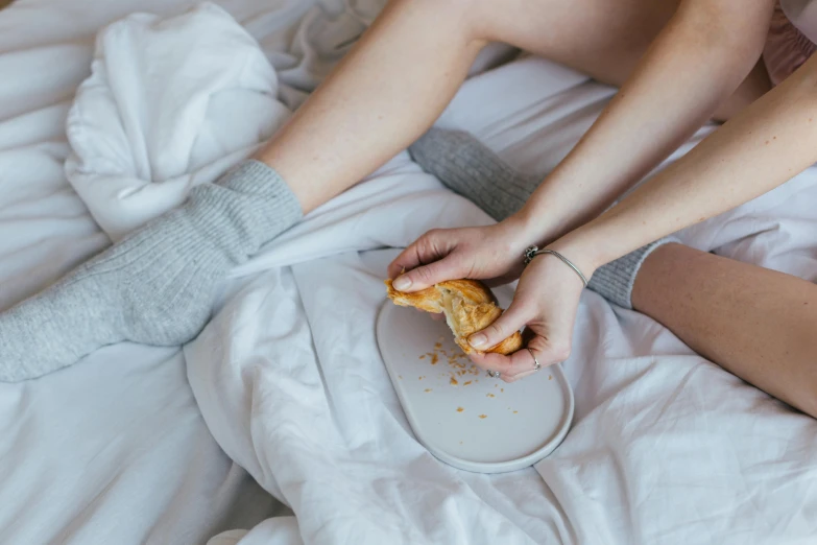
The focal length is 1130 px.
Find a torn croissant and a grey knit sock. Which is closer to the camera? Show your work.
Torn croissant: at (460, 310), depth: about 94.8 cm
Grey knit sock: at (511, 196), depth: about 112.7 cm
Comparison: 94.8 < 112.7
Closer: torn croissant
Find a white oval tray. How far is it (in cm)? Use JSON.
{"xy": [469, 399], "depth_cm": 97.8}
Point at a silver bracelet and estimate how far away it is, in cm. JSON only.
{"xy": [552, 253], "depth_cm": 95.9}
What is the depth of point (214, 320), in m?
1.031
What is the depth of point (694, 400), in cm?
91.9
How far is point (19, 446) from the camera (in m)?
0.941
